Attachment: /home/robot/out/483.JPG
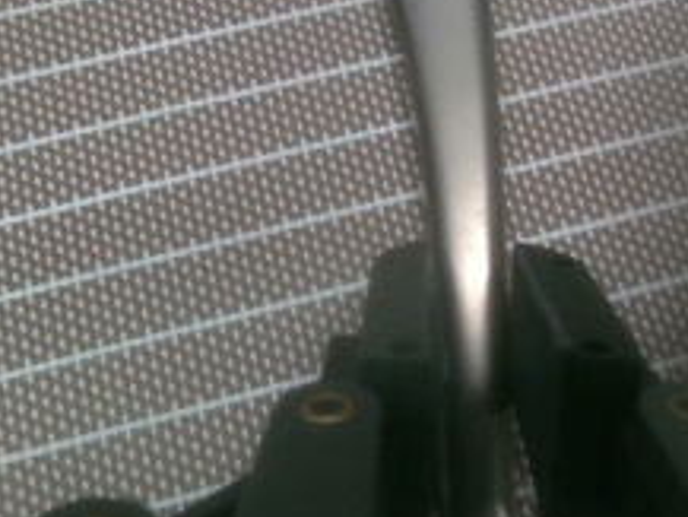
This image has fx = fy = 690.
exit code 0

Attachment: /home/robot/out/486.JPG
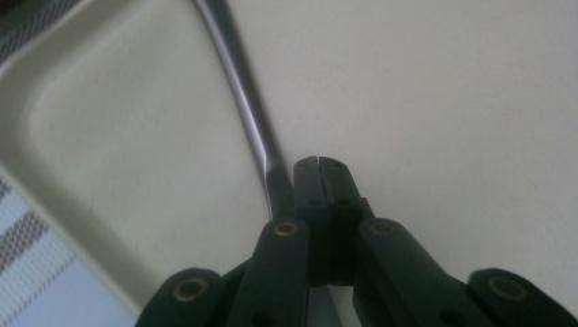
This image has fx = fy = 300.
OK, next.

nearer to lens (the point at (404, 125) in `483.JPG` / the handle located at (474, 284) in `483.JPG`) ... the handle located at (474, 284) in `483.JPG`
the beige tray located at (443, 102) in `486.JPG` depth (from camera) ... 12.9 cm
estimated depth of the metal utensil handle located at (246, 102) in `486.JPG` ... 12.3 cm
